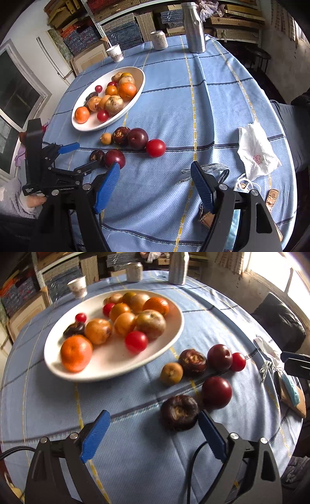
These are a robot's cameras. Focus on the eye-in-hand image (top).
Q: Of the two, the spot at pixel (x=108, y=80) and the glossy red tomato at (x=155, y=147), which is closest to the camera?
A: The glossy red tomato at (x=155, y=147).
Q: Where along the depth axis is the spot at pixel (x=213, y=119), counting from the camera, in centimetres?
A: Roughly 19.7 cm.
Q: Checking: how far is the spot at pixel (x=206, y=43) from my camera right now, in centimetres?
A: Roughly 37.7 cm.
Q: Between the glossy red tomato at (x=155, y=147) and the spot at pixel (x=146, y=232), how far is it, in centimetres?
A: Roughly 14.5 cm.
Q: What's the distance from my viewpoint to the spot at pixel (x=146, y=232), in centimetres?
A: Roughly 14.1 cm.
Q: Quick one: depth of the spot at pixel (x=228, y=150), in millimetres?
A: Roughly 175 mm.
